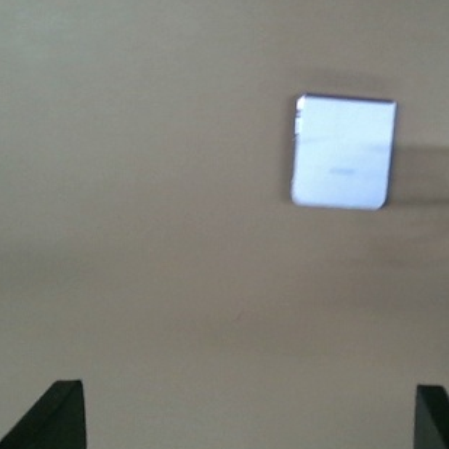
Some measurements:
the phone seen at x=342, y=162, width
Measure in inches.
The real width of the phone seen at x=342, y=162 is roughly 3.0 in.
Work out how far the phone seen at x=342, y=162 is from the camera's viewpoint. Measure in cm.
From the viewpoint of this photo, the phone seen at x=342, y=162 is 45.3 cm away.
